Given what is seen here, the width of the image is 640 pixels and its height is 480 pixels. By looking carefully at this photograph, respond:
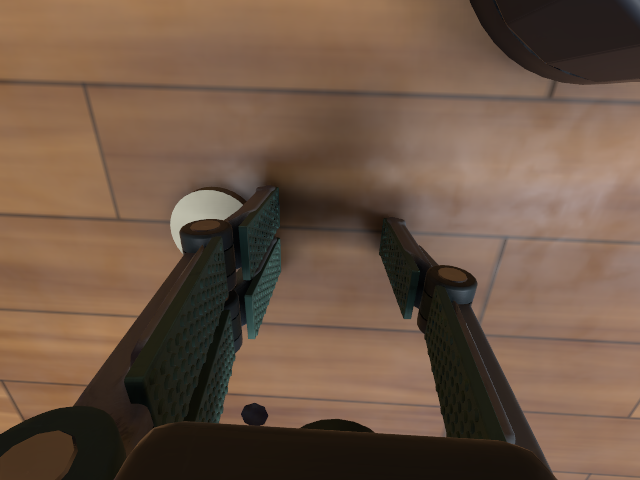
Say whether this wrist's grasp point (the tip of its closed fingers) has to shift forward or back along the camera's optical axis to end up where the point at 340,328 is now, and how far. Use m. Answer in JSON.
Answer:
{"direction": "forward", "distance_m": 0.053}

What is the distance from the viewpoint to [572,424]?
0.26 meters

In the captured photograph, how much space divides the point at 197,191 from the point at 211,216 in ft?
0.06

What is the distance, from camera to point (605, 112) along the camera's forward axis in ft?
0.53

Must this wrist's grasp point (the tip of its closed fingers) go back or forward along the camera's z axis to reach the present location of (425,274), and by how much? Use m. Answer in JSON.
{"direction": "back", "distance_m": 0.039}

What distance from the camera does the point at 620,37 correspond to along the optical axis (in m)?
0.10

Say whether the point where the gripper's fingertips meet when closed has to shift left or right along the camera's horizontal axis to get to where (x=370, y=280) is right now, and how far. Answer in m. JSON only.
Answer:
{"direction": "right", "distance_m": 0.029}

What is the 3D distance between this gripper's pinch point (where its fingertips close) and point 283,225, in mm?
39

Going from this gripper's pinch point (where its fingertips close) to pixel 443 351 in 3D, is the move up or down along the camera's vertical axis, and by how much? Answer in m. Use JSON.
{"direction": "down", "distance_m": 0.032}

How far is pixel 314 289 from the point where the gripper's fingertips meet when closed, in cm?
5.1

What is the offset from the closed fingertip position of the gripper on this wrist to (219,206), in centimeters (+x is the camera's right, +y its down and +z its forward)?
(-6.7, -2.6, 0.8)

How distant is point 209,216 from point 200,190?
0.055ft

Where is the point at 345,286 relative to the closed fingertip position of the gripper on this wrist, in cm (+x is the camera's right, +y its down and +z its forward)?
(1.2, 2.8, 3.7)

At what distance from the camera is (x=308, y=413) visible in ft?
0.88

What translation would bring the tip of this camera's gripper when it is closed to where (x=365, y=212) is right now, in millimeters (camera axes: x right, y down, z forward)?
(23, -23, 14)

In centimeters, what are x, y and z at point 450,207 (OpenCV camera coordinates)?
(8.1, -2.0, 18.6)

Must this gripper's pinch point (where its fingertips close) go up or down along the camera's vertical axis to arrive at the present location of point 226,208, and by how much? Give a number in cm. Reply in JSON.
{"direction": "up", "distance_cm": 2.5}

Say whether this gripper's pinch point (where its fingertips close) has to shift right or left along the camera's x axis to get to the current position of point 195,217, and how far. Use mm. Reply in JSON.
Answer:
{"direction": "left", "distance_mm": 84}

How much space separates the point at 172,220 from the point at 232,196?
43 mm

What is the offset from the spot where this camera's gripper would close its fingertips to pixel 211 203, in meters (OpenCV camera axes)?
(-0.072, -0.028, 0.008)
